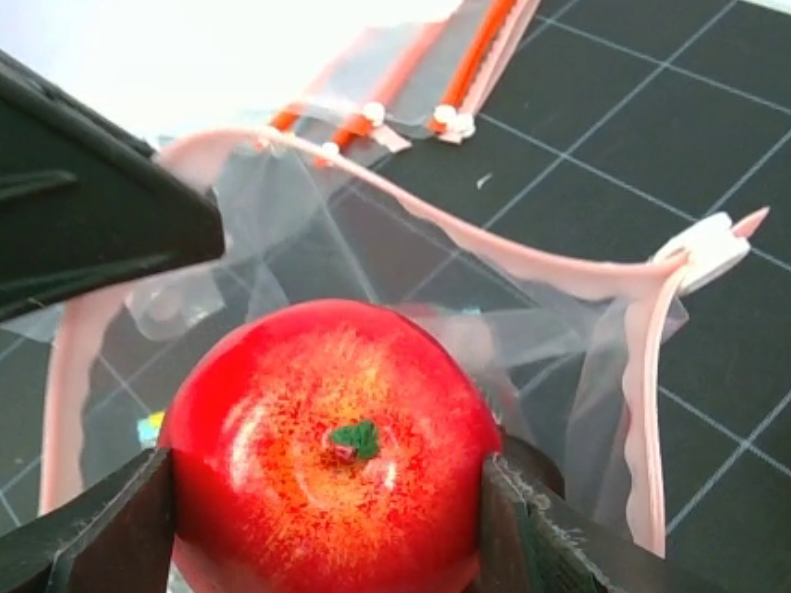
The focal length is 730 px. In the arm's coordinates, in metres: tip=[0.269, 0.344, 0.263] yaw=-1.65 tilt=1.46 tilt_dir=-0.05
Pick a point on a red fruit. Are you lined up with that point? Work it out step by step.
Red fruit: at (326, 434)
Where the gripper would land, going straight down: (326, 475)
Gap right in the picture ≈ 0.006 m
Gap up in the picture ≈ -0.004 m
Picture right, in the arm's axes = (cos(yaw), sin(yaw)) = (cos(-1.65), sin(-1.65)) = (-0.079, -0.997)
Picture up, in the arm's axes = (-sin(yaw), cos(yaw)) = (0.997, -0.079)
Move = gap right · picture right + gap up · picture up = 0.006 · (-0.079, -0.997) + (-0.004) · (0.997, -0.079) = (-0.004, -0.006) m
Goal = tip + move = (0.269, 0.344) + (-0.004, -0.006) = (0.265, 0.338) m
Distance to move = √((-0.004)² + (-0.006)²) = 0.007 m
Lined up (within 0.02 m)? 0.007 < 0.02, so yes
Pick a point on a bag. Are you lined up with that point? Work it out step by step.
Bag: at (293, 230)
Where the gripper would land, going straight down: (326, 475)
Gap right in the picture ≈ -0.006 m
Gap up in the picture ≈ 0.061 m
Picture right, in the arm's axes = (cos(yaw), sin(yaw)) = (cos(-1.65), sin(-1.65)) = (-0.079, -0.997)
Picture up, in the arm's axes = (-sin(yaw), cos(yaw)) = (0.997, -0.079)
Move = gap right · picture right + gap up · picture up = -0.006 · (-0.079, -0.997) + 0.061 · (0.997, -0.079) = (0.061, 0.001) m
Goal = tip + move = (0.269, 0.344) + (0.061, 0.001) = (0.330, 0.345) m
Distance to move = √(0.061² + 0.001²) = 0.061 m
Lined up (within 0.02 m)? 0.061 ≥ 0.02, so no
